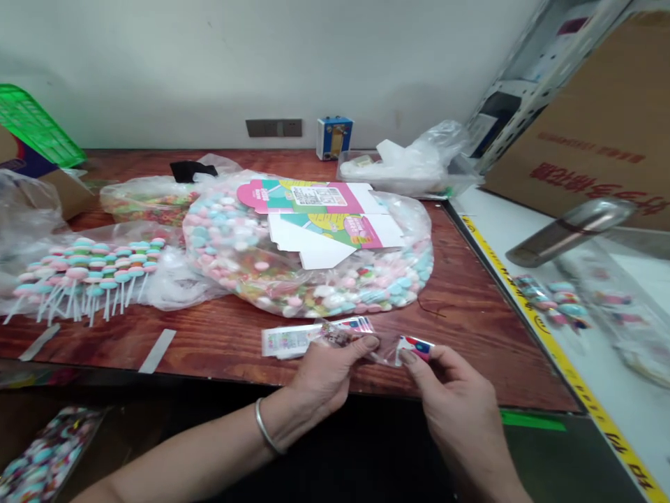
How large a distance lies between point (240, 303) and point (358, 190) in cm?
43.4

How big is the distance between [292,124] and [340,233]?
0.891 metres

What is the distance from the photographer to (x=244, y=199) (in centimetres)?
41.6

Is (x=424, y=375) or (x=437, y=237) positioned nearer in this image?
(x=424, y=375)

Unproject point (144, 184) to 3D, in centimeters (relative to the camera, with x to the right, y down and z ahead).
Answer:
(-47.2, -22.2, 47.1)

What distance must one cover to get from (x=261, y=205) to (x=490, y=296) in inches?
19.87

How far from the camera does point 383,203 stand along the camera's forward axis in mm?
552

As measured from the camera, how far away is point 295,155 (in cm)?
99.2

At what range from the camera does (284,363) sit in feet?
1.115

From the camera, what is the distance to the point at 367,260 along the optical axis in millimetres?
445

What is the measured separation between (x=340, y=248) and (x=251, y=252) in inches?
6.59

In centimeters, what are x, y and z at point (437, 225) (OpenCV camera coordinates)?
(26.7, -9.3, 64.7)

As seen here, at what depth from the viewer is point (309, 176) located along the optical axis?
826 millimetres

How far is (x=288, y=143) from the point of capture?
0.996 m

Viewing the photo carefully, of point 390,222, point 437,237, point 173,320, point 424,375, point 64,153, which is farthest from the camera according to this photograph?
point 64,153

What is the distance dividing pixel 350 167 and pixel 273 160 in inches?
18.74

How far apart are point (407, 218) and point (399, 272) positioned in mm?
162

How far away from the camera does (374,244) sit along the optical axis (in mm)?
450

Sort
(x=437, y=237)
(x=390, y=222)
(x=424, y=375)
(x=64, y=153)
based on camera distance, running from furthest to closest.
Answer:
(x=64, y=153), (x=437, y=237), (x=390, y=222), (x=424, y=375)

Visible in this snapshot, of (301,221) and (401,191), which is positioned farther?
(401,191)

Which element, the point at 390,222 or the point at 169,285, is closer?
the point at 169,285

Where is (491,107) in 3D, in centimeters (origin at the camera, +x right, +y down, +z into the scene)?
(59.5, -74.3, 96.3)

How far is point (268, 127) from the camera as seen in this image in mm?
944
